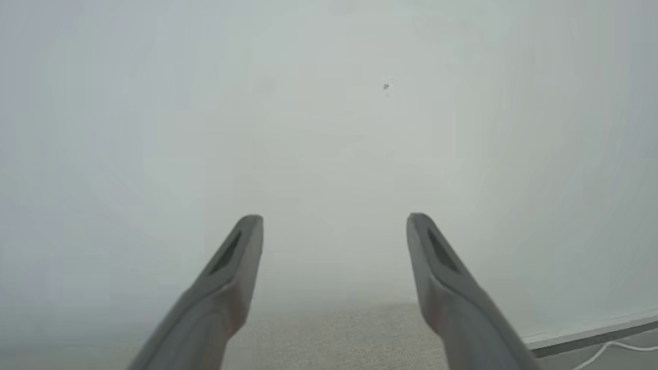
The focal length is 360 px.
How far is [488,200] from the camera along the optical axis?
1.506ft

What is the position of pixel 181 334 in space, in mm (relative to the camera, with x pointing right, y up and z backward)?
(-28, -28, -69)

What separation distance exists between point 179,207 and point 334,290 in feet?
0.740

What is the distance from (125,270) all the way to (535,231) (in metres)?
0.532

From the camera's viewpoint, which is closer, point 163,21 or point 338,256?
point 163,21

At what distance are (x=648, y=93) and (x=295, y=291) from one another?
0.520 meters

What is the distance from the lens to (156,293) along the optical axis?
1.433ft

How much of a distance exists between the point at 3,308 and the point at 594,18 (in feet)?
2.376

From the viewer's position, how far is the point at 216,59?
1.086 ft

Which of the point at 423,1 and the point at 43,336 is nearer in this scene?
the point at 423,1

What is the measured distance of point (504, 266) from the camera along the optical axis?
0.528 meters

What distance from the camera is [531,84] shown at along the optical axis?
39.8 centimetres

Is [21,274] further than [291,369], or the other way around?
[21,274]

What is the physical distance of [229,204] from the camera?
0.403 metres

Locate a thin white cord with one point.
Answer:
(639, 348)

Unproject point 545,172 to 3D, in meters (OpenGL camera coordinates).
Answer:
(0.280, 0.016, -0.457)

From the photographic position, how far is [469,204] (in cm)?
45.7

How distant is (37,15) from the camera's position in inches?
11.37
